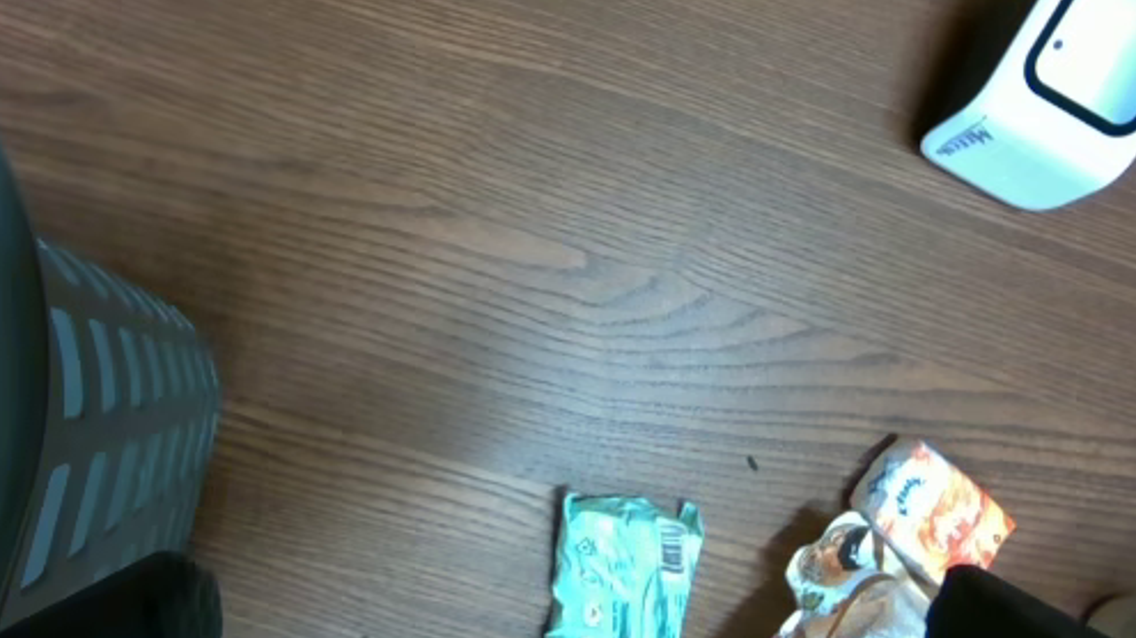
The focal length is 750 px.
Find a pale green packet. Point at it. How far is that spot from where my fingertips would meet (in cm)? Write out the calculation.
Where the fingertips would meet: pixel (558, 599), depth ≈ 9.5 cm
Pale green packet: pixel (625, 547), depth ≈ 36.8 cm
Ahead = object depth − fingertip depth = 36.8 − 9.5 = 27.3 cm
Right of the fingertips ≈ 3.0 cm
Down from the fingertips ≈ 7.1 cm
Straight-line distance = √(ahead² + right² + down²) = √(27.3² + 3.0² + 7.1²) = 28.4 cm
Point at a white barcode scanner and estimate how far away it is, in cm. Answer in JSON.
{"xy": [1105, 19], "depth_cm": 35.9}
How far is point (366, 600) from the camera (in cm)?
37.3
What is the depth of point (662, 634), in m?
0.360
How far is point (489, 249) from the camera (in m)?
0.389
